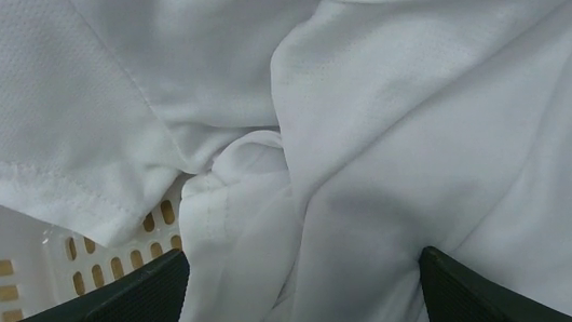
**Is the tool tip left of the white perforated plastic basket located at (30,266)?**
no

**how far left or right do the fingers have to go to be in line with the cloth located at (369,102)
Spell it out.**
right: two centimetres

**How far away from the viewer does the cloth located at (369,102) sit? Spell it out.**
twelve centimetres

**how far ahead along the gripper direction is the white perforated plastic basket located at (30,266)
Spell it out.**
one centimetre

